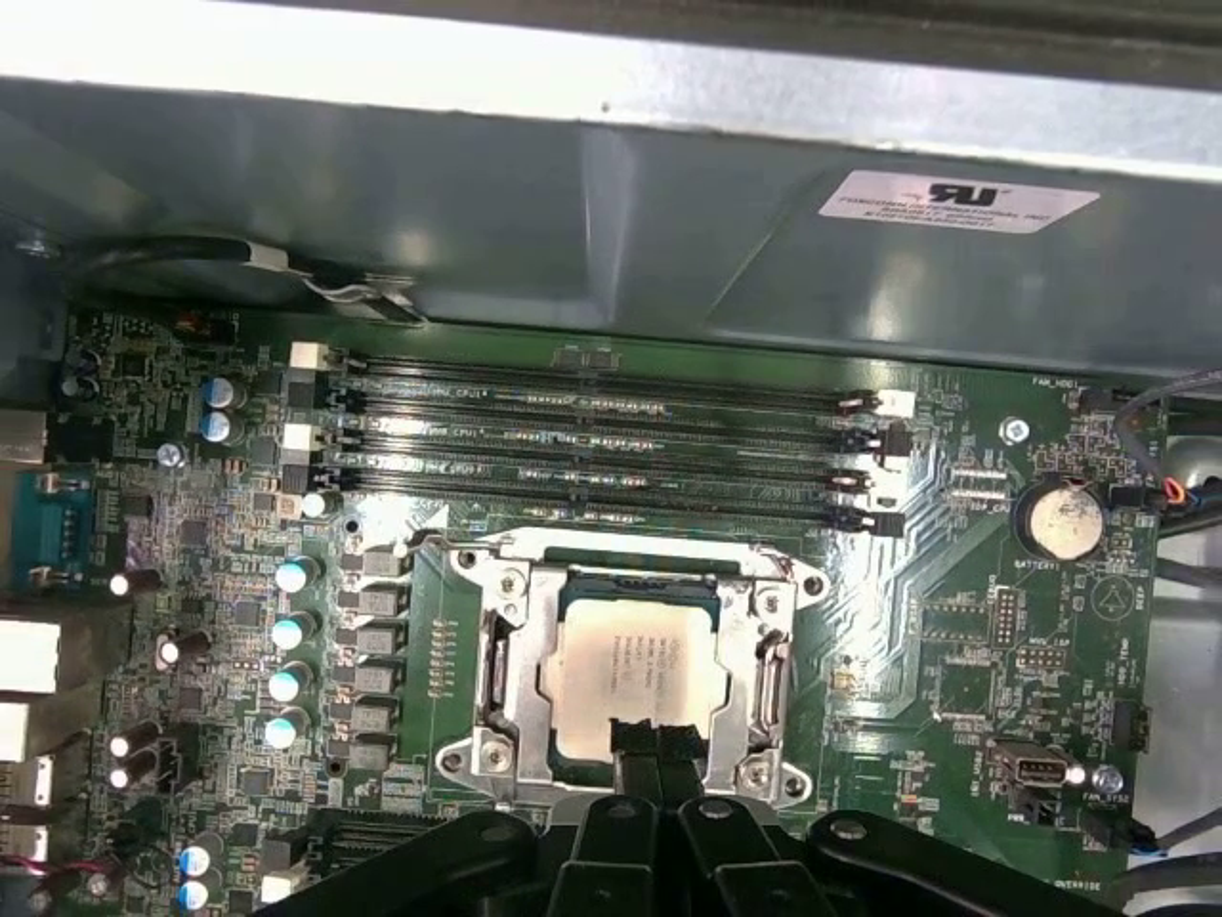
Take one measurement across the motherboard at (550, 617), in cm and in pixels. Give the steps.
Physical size ≈ 28.2 cm
Opposite edges: (135, 613), (1149, 624)
Size in pixels = sqrt((1149 - 135)^2 + (624 - 613)^2) = 1014 px
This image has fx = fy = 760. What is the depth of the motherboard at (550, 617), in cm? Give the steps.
Distance = focal length * physical size / size in pixels = 760 * 28.2 / 1014 = 21.1 cm
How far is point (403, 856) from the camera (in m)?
0.10
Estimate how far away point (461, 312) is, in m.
0.20
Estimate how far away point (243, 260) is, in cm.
15.7
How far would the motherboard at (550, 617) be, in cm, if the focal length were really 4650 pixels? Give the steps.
Distance = focal length * physical size / size in pixels = 4650 * 28.2 / 1014 = 129.3 cm
